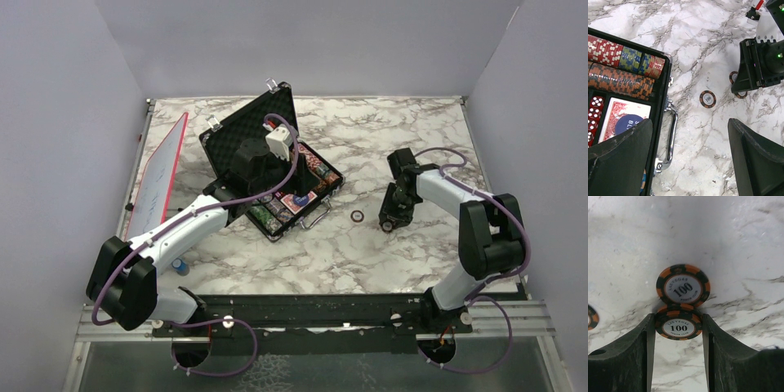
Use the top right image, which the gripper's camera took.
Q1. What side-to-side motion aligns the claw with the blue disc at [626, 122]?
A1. left by 10.5 cm

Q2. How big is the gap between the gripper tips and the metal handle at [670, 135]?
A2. 19.1 cm

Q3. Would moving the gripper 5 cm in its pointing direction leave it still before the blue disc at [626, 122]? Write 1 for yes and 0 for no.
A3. 1

